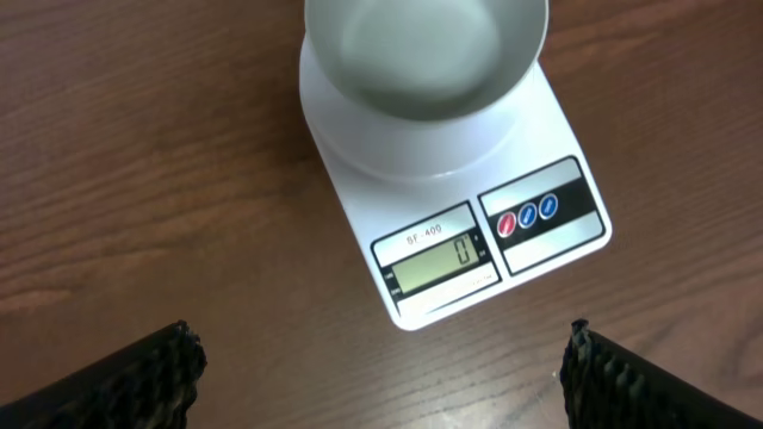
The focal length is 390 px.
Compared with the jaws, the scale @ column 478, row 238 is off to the right.
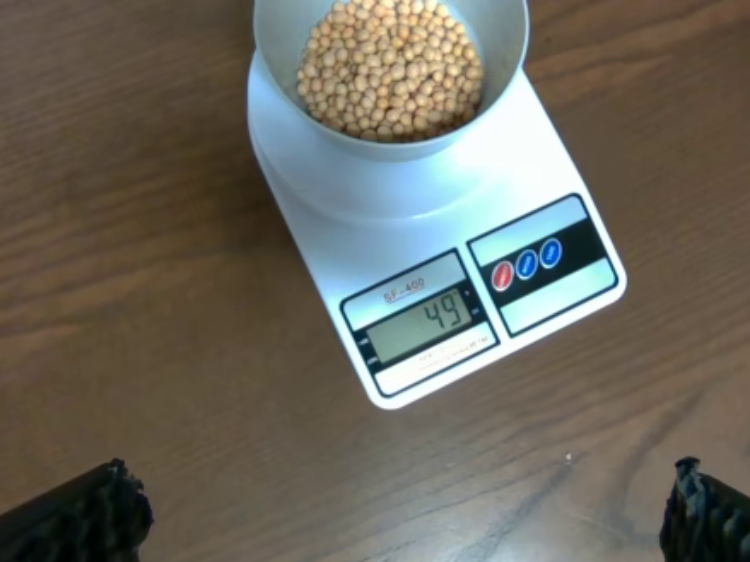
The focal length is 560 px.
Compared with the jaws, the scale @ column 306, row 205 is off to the left.
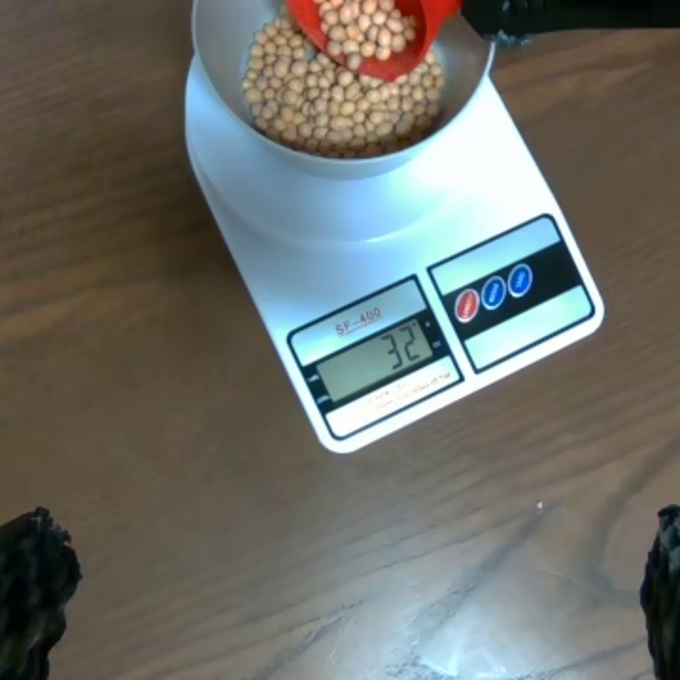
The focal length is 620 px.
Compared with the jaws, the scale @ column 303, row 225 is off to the left.
